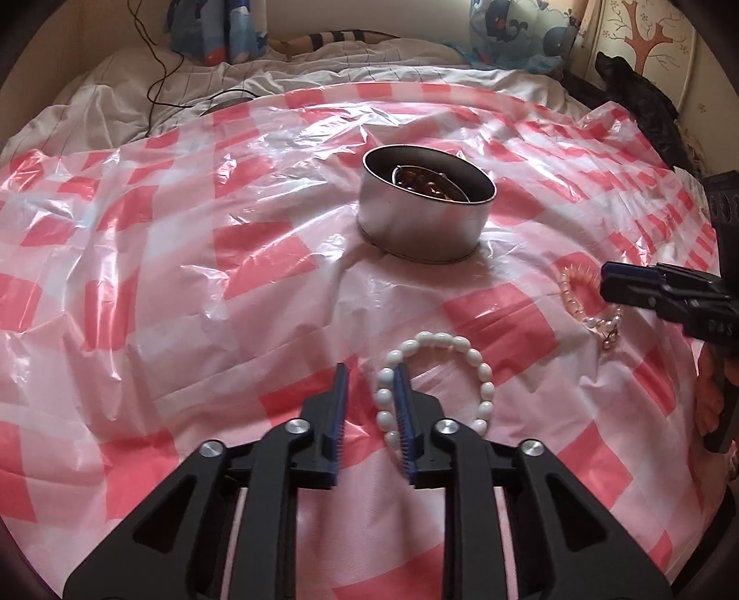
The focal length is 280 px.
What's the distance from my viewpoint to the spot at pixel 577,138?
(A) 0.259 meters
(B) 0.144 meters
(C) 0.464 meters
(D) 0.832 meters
C
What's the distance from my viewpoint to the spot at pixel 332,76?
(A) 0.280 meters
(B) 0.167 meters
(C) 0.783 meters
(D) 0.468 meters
D
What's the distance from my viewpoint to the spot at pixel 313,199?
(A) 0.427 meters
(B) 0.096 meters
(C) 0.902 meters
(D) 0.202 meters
D
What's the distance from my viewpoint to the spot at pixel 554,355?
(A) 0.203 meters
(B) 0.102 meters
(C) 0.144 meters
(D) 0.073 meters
C
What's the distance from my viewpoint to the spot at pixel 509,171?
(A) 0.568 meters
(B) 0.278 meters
B
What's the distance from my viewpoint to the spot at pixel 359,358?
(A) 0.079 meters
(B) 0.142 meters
B
